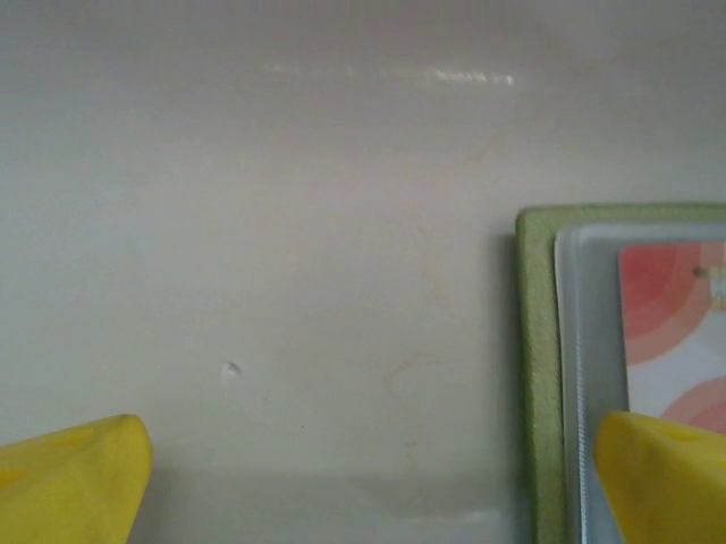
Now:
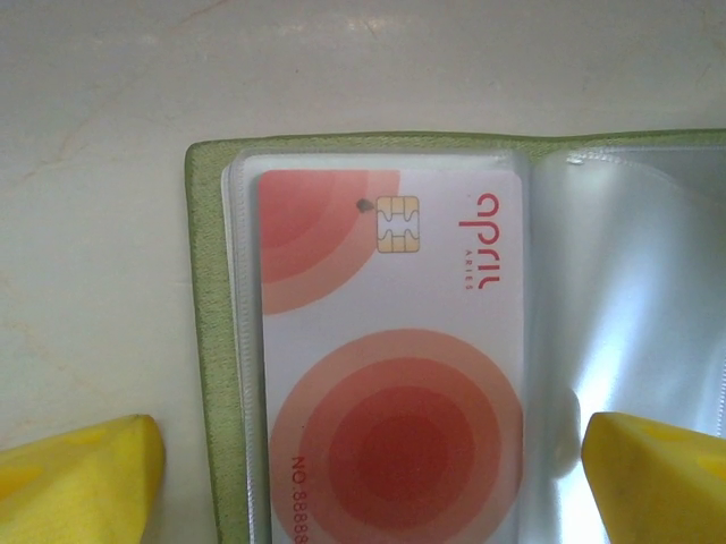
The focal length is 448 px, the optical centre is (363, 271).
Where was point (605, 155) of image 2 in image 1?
out of view
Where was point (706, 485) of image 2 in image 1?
on the gripper
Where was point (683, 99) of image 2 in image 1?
out of view
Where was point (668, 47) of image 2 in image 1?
out of view
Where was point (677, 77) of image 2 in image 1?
out of view
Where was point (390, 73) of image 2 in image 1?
out of view
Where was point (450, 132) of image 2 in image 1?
out of view
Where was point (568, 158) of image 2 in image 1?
out of view
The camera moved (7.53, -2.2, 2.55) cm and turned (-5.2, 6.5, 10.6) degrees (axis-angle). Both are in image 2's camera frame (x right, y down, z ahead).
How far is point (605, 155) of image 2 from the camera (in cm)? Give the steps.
Same point in image 1: out of view, so can't triangulate
Estimated depth ≈ 10.9 cm
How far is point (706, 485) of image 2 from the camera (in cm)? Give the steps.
Same point in image 1: it moves with the camera, so can't triangulate
Estimated depth ≈ 6.1 cm
